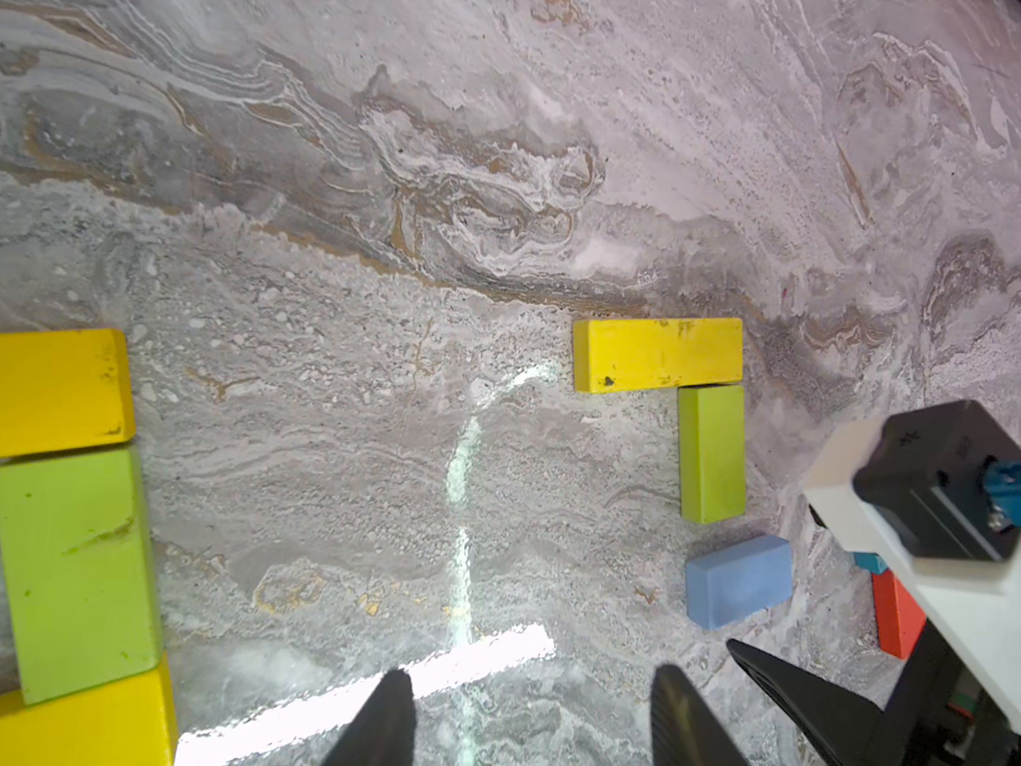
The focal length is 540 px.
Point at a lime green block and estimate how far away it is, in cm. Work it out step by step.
Position in the image: (71, 516)
Opposite edges: (62, 456), (96, 685)
Size in pixels = sqrt((96 - 62)^2 + (685 - 456)^2) = 232 px
Actual size ≈ 6.0 cm
Distance from the camera = focal length * actual size / size in pixels = 540 * 6.0 / 232 = 14.0 cm
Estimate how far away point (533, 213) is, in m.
0.224
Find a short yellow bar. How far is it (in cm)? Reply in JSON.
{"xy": [628, 356], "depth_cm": 23.2}
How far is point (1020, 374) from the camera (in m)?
0.432
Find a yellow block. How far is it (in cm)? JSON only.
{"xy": [45, 396], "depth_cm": 14.2}
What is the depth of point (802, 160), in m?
0.301
